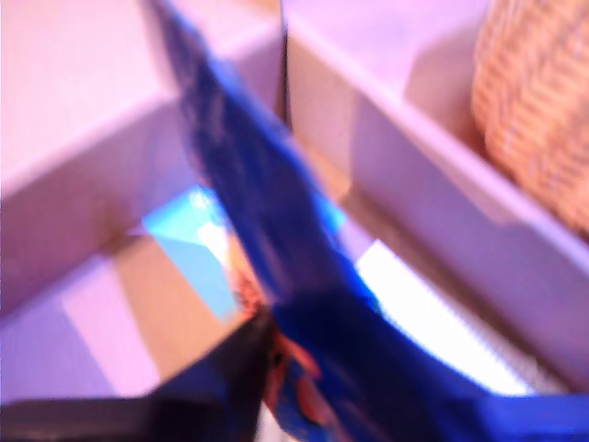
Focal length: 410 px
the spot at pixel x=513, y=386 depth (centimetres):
18
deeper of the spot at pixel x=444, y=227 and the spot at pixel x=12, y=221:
spot at pixel x=444, y=227
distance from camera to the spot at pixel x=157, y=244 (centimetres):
21
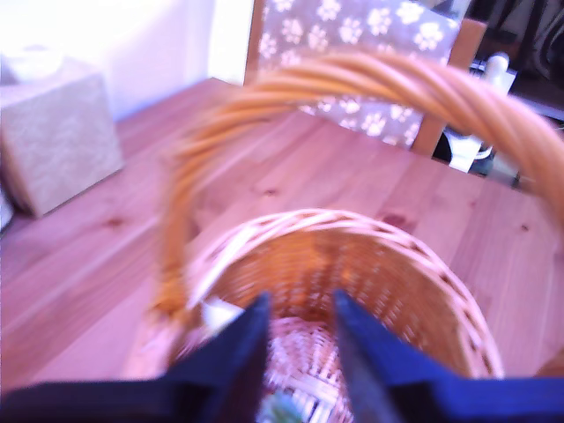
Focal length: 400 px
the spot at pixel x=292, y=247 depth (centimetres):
29
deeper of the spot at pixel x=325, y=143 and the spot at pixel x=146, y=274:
spot at pixel x=325, y=143
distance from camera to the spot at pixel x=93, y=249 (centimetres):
38
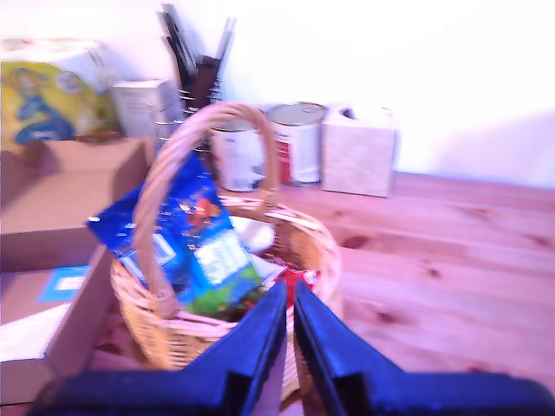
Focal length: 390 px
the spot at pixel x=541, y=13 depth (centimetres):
53
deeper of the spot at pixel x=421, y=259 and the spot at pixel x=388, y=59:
spot at pixel x=388, y=59
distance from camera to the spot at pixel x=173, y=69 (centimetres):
75
